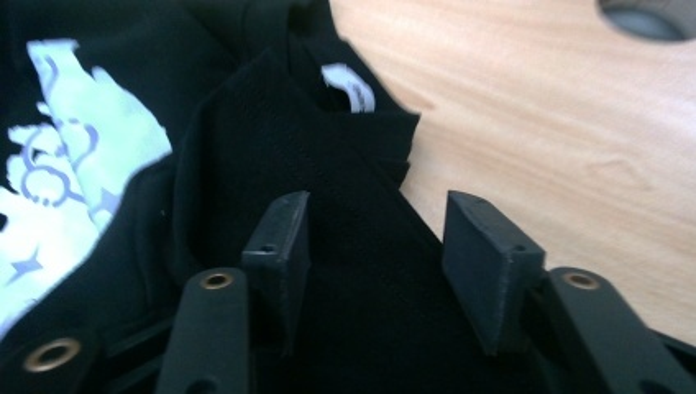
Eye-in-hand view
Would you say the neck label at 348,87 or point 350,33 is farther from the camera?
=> point 350,33
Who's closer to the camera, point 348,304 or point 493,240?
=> point 493,240
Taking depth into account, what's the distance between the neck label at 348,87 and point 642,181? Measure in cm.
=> 11.3 cm
